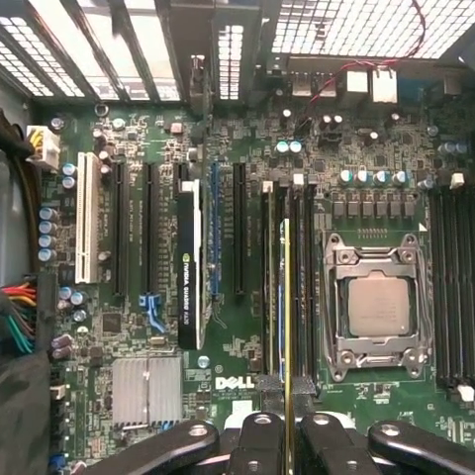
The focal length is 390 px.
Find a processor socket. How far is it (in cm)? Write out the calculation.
Location: (376, 305)
Opposite edges: (377, 272), (380, 335)
Size in the image = sqrt((380 - 377)^2 + (335 - 272)^2) = 63 px
Real size: about 4.4 cm
Distance from the camera = focal length * real size / size in the image = 390 * 4.4 / 63 = 27.2 cm
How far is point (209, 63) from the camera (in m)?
0.218
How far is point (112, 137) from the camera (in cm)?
27.3
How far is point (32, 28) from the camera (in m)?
0.186
